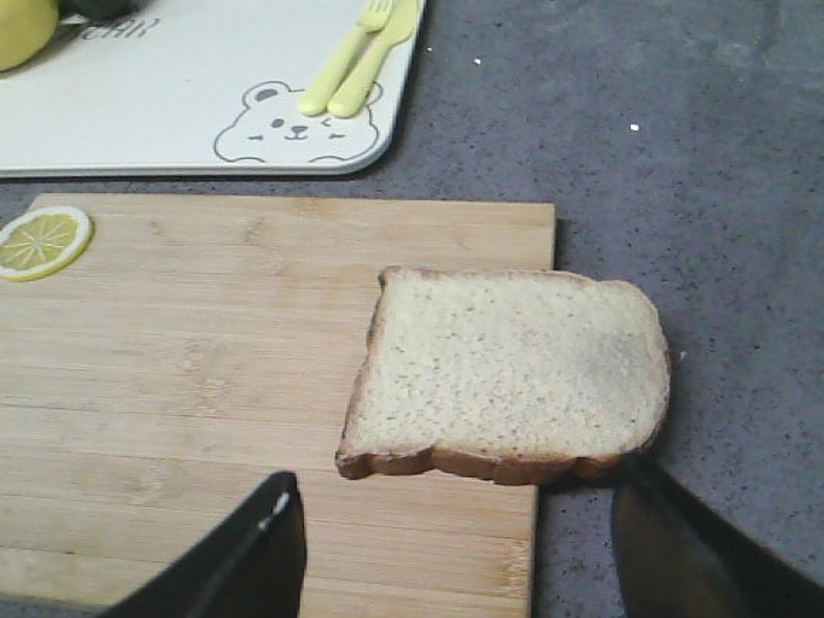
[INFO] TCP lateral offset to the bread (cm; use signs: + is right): +2.4
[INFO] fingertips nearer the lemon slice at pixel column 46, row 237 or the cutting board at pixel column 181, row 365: cutting board
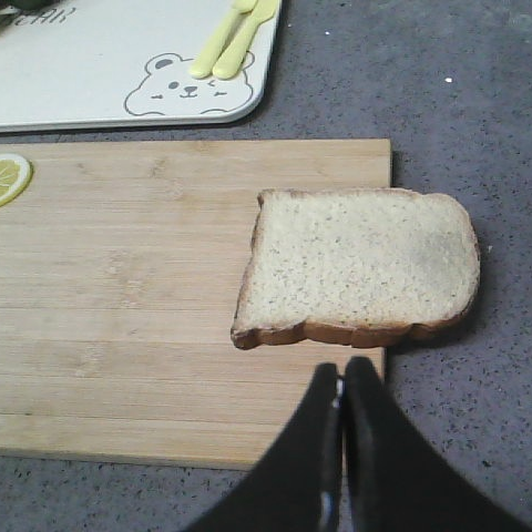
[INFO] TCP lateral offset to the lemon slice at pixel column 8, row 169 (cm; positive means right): -25.4
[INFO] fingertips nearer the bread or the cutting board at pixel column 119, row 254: bread
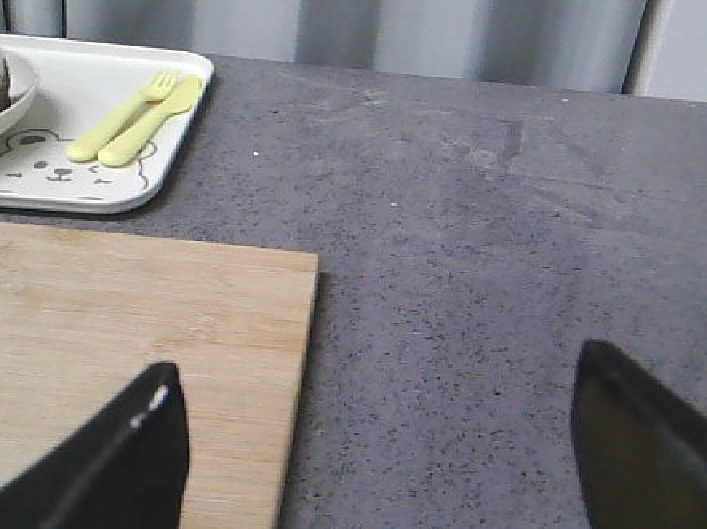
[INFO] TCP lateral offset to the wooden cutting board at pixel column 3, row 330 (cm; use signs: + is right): -18.1
